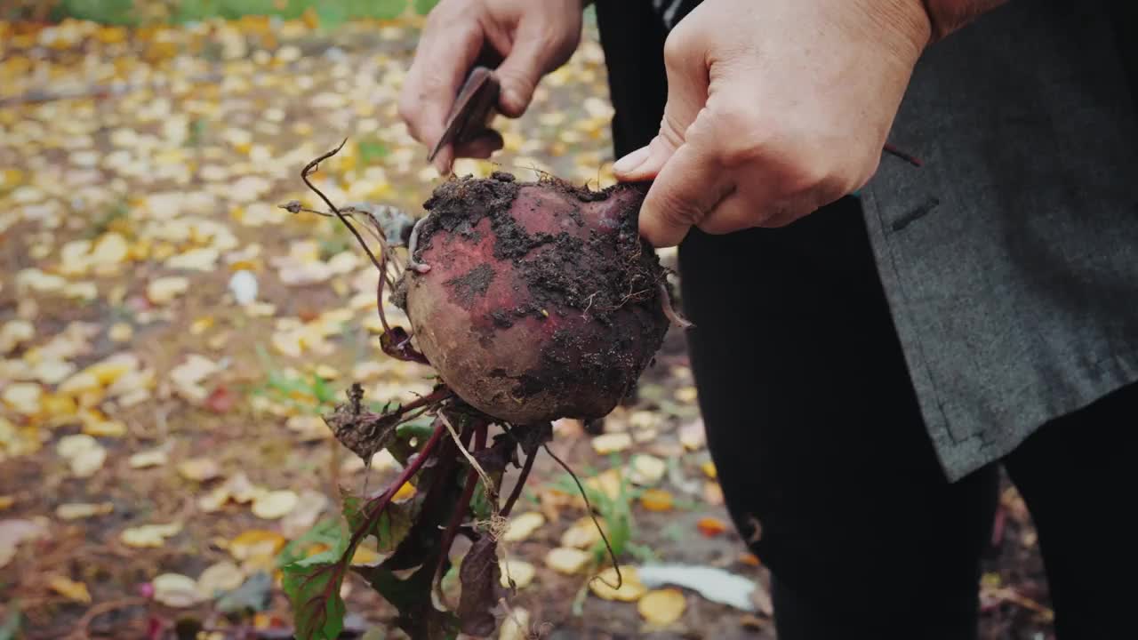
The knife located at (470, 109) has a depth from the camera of 74.5 cm.
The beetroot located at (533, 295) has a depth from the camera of 65.3 cm.
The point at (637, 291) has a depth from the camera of 67.0 cm.
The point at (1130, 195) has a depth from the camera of 67.2 cm.
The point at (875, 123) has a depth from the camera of 59.3 cm.
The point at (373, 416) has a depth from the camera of 72.5 cm.
